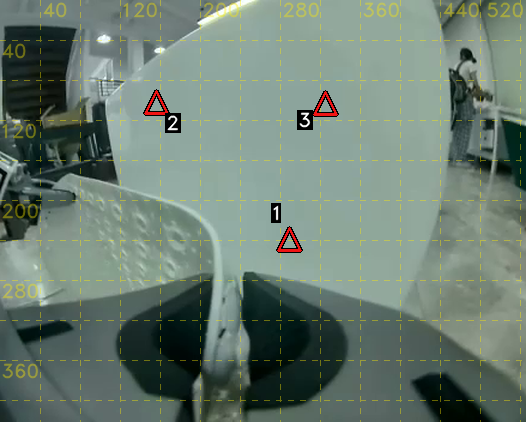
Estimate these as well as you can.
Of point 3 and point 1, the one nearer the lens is point 3.
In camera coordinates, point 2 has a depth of 25.4 centimeters.
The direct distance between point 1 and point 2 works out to 32.5 centimeters.
